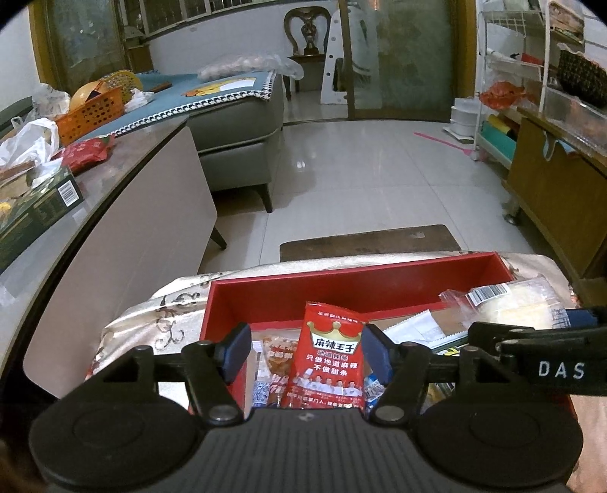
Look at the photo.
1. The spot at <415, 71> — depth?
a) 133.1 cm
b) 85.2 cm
a) 133.1 cm
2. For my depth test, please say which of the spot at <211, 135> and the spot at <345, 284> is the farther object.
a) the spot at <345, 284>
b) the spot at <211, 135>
b) the spot at <211, 135>
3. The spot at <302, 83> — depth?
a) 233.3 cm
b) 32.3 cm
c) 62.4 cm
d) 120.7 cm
a) 233.3 cm
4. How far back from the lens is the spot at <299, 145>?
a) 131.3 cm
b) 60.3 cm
a) 131.3 cm
